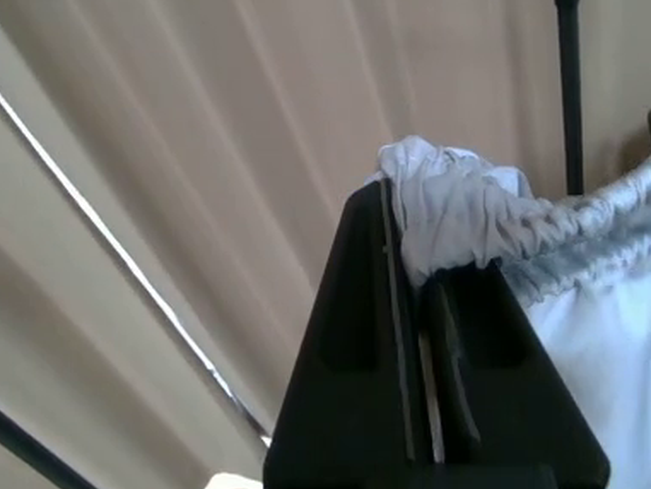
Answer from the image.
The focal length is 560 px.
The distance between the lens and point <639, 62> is 90 centimetres.
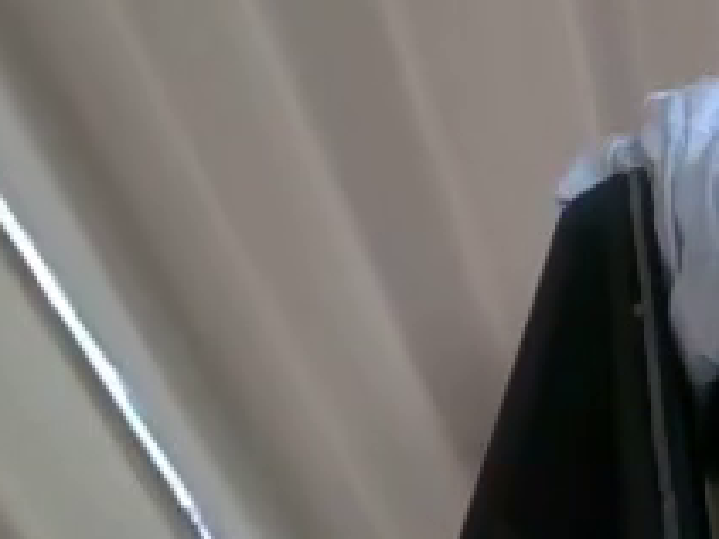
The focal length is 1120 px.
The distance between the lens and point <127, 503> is 91 centimetres.
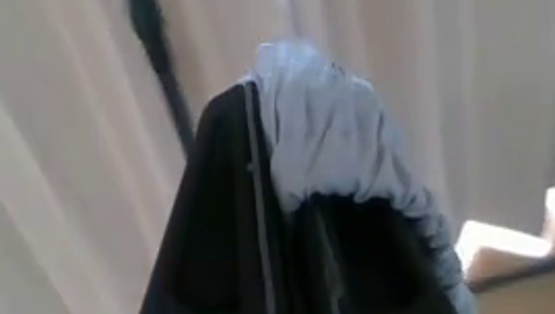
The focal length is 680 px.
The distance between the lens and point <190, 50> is 96 centimetres.
